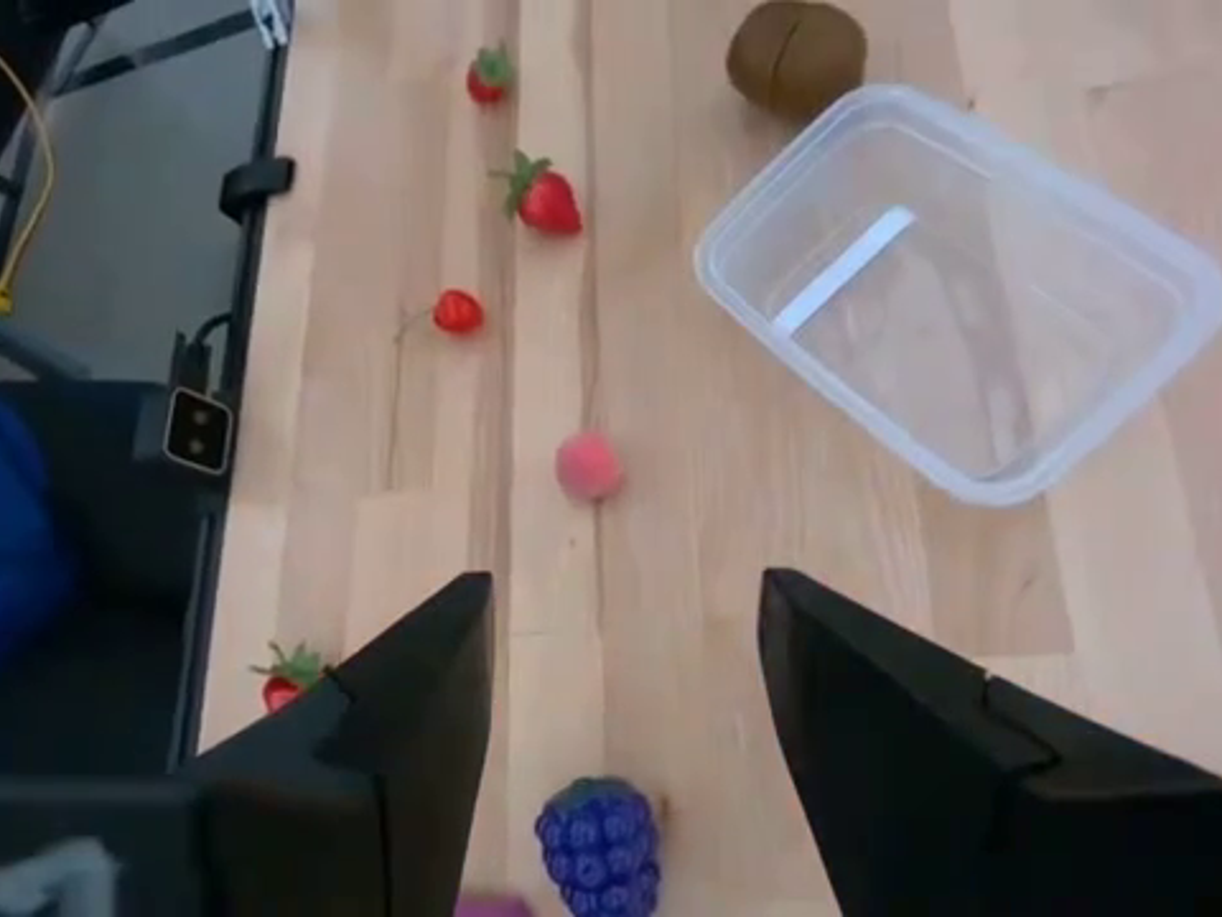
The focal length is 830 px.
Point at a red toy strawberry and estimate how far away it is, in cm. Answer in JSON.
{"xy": [296, 663], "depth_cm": 42.0}
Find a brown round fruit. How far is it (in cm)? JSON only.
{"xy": [800, 39], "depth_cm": 38.4}
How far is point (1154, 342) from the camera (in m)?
0.330
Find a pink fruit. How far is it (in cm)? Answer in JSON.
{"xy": [584, 462], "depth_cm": 38.6}
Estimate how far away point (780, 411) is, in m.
0.382
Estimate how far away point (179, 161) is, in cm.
196.4
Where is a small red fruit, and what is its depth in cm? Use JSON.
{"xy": [459, 317], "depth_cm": 44.3}
